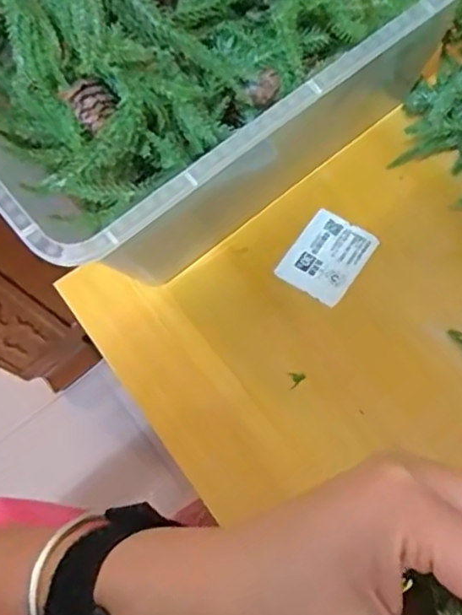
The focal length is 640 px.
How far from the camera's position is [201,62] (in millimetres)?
365

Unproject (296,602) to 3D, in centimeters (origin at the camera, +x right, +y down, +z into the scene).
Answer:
(1.9, 8.2, 17.6)

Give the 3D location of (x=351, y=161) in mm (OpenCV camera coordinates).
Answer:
(88, -103, 443)

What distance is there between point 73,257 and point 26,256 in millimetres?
473

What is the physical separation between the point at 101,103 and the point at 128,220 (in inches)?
3.78

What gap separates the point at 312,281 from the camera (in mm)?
420

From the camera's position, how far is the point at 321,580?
0.174m

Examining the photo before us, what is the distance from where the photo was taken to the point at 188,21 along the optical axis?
0.359 m

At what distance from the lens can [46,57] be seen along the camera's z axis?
38.0 cm

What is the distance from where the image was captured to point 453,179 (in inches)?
16.96

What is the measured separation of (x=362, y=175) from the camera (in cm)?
44.3

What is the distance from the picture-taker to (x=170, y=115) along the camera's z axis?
363mm

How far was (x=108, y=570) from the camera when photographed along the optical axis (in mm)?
220

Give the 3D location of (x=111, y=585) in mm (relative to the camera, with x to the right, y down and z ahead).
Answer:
(-36, 90, 217)
